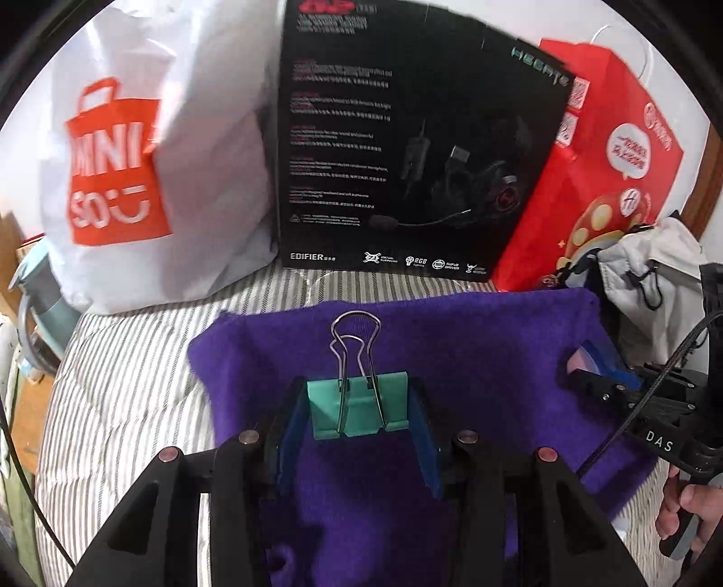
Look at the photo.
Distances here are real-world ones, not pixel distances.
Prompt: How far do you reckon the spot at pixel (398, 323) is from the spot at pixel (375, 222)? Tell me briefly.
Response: Around 8.4 cm.

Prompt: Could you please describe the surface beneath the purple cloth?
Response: The purple cloth is lying on a striped, light-colored fabric.

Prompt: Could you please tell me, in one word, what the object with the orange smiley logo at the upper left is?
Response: Bag

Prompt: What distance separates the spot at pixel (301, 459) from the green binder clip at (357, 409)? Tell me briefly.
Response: About 6.6 cm apart.

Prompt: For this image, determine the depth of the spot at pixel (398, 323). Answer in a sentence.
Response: The depth is 18.9 cm.

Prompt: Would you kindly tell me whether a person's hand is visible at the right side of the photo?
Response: Yes, part of a person's hand is visible at the right side, holding a black handle.

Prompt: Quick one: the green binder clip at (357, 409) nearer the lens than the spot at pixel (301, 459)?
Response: Yes.

